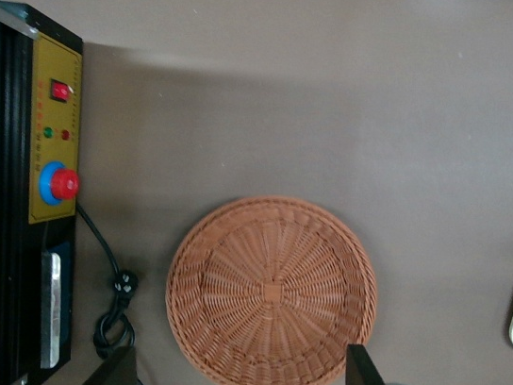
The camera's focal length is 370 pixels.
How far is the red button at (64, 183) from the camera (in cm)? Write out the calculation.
Real size ≈ 4.1 cm
Edge pixels: (64, 168), (64, 199)
Size in pixels = 199 − 168 = 31 px
Depth = focal length × real size ÷ size in pixels = 370 × 4.1 ÷ 31 = 48.9 cm
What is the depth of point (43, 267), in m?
0.455
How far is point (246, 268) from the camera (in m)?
0.547
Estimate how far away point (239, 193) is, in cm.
55.2
